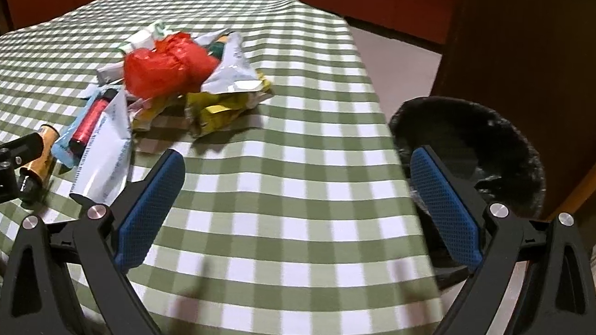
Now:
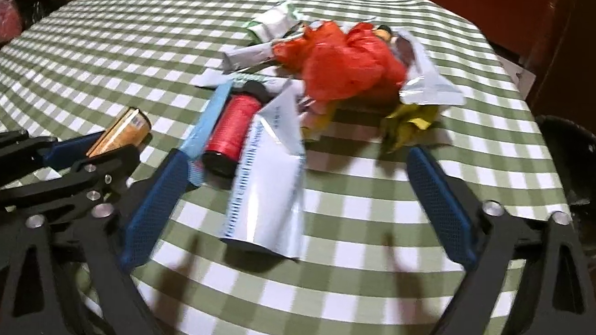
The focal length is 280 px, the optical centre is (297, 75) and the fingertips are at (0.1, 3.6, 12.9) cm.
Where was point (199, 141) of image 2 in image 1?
[69, 135]
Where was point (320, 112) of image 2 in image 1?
[147, 107]
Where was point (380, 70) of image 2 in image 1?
[182, 69]
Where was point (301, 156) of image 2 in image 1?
[128, 140]
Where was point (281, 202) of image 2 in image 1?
[108, 171]
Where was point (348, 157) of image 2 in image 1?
[172, 142]
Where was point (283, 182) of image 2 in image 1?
[112, 158]
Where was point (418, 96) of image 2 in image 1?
[215, 87]
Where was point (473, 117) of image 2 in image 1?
[297, 103]
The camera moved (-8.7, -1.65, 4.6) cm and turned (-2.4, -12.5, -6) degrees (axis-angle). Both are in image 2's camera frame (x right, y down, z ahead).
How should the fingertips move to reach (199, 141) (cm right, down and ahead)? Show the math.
In image 1: (69, 135)
Lens distortion: too large to triangulate
Estimated depth ≈ 16.1 cm
Right of the camera ≈ -6.0 cm
Down from the camera ≈ 4.0 cm
From the fingertips = (right, down, depth) − fingertips = (-6.0, 4.0, 16.1) − (0.1, 3.6, 12.9) = (-6.1, 0.4, 3.2) cm
Would closing now pinch that exact spot? no
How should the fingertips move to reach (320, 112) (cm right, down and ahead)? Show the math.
In image 1: (147, 107)
Lens distortion: too large to triangulate
Estimated depth ≈ 17.4 cm
Right of the camera = (x − centre x) × depth / focal length = (320 − 297) × 17.4 / 280 = 1.4 cm
Down from the camera = (y − centre y) × depth / focal length = (112 − 75) × 17.4 / 280 = 2.3 cm
From the fingertips = (right, down, depth) − fingertips = (1.4, 2.3, 17.4) − (0.1, 3.6, 12.9) = (1.3, -1.3, 4.5) cm
Would closing now pinch that exact spot? no
